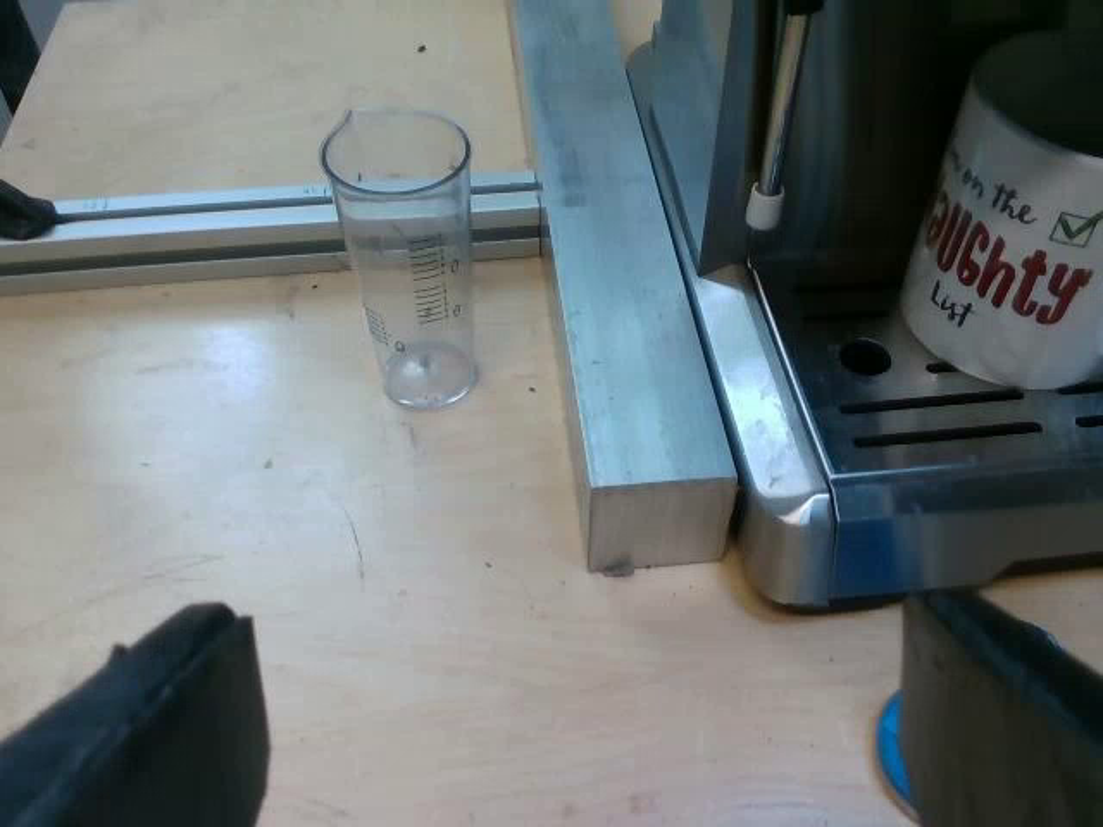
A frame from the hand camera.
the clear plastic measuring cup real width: 4.3 cm
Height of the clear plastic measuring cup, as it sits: 11.0 cm
